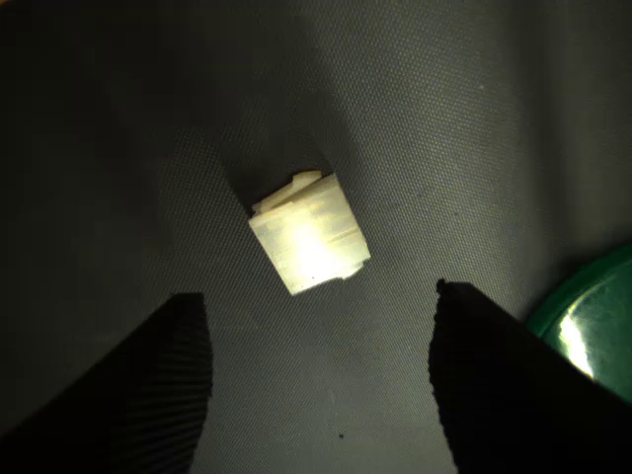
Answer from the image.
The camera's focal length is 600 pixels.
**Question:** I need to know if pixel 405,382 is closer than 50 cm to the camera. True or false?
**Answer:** true

